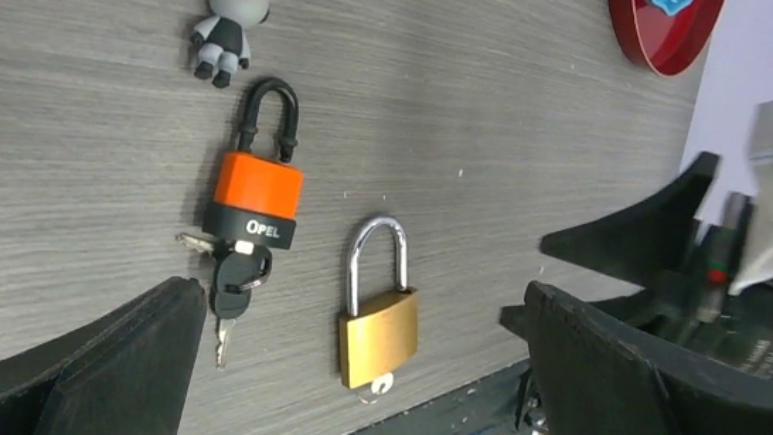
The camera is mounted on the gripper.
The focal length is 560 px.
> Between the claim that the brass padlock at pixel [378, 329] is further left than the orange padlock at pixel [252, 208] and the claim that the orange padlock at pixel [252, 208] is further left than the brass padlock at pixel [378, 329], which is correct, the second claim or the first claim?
the second claim
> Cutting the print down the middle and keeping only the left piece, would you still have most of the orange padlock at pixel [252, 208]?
yes
